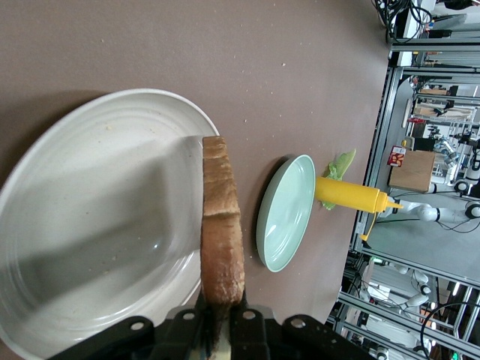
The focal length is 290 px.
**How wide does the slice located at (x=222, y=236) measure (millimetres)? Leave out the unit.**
17

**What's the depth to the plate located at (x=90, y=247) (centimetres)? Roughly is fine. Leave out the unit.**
19

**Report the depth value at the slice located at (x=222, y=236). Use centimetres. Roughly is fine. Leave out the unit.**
12

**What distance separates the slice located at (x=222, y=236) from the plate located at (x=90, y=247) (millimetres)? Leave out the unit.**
120

